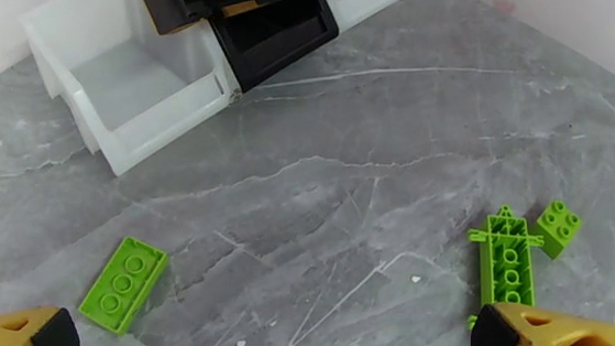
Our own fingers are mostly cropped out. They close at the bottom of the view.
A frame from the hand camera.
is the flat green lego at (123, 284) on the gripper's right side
nope
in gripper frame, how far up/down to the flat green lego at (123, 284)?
down: 137 mm
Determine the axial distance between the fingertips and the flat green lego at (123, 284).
129 mm
